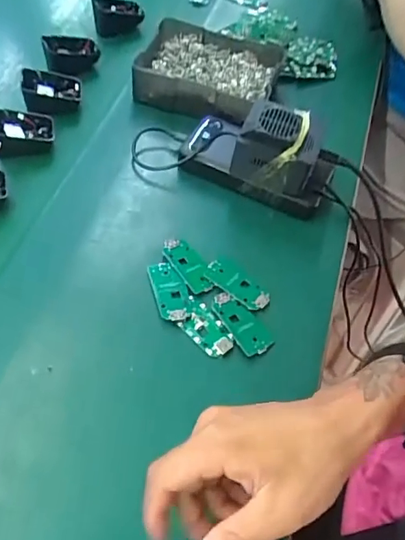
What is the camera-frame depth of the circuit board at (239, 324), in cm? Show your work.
Opposite edges: (218, 293), (264, 353)
True size across the view ≈ 6.7 cm
Size in pixels = √((264 - 218)² + (353 - 293)²) = 76 px
Focal length ≈ 480 px
Distance from the camera = focal length × true size / size in pixels = 480 × 6.7 / 76 = 42.3 cm
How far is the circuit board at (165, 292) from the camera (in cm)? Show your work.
Opposite edges: (160, 262), (180, 321)
True size across the view ≈ 5.7 cm
Size in pixels = √((180 - 160)² + (321 - 262)²) = 62 px
Distance from the camera = focal length × true size / size in pixels = 480 × 5.7 / 62 = 44.1 cm
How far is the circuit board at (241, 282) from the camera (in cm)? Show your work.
Opposite edges: (207, 264), (267, 305)
True size across the view ≈ 6.7 cm
Size in pixels = √((267 - 207)² + (305 - 264)²) = 73 px
Distance from the camera = focal length × true size / size in pixels = 480 × 6.7 / 73 = 44.1 cm
